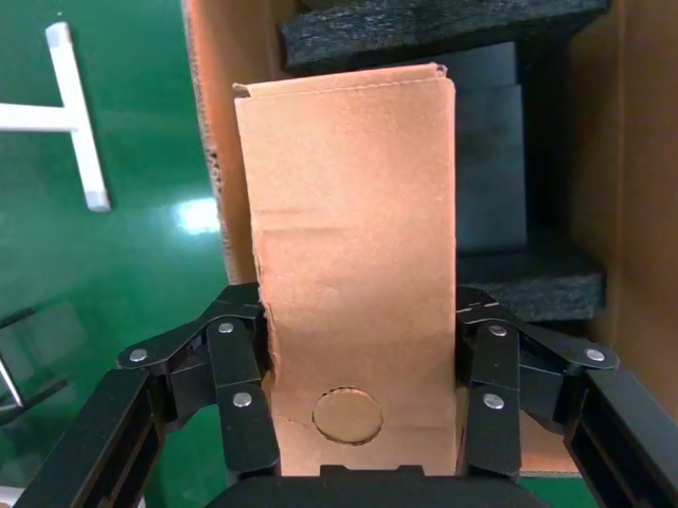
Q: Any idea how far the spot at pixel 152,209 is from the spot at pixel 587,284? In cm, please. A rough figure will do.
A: About 122cm
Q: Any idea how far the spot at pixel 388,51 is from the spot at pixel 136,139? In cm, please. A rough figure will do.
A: About 108cm
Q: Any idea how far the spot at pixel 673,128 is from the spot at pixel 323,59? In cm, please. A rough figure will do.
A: About 28cm
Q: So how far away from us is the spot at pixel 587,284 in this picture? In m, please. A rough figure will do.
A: About 0.43m
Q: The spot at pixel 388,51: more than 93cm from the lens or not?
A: No
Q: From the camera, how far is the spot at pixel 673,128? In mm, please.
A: About 332mm
